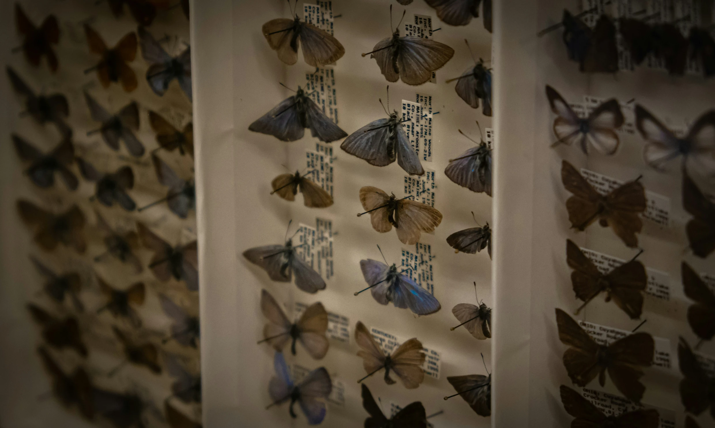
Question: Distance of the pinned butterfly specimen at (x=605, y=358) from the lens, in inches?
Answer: 7.9 inches

